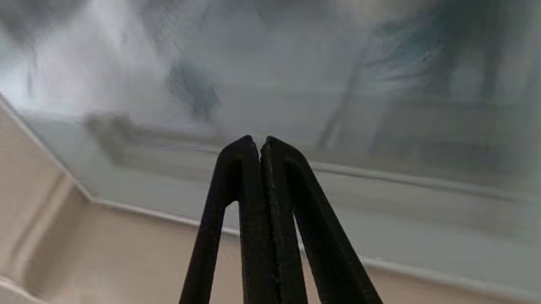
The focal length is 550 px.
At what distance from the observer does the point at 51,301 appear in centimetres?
45.0

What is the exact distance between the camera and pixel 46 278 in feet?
1.51

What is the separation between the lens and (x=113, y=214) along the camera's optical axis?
0.49 metres

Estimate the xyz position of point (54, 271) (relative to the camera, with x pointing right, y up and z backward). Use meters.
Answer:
(-0.192, -0.106, -0.467)

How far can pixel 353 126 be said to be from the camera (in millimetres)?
379

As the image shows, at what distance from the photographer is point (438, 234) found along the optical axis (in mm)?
390

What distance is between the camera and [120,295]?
0.44 m

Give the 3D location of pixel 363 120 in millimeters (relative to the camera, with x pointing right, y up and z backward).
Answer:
(60, 21, -378)

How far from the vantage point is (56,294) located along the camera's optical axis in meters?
0.45

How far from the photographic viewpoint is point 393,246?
15.47 inches

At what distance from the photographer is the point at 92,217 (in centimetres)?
49.1

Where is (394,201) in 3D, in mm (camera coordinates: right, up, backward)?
(88, -36, -408)
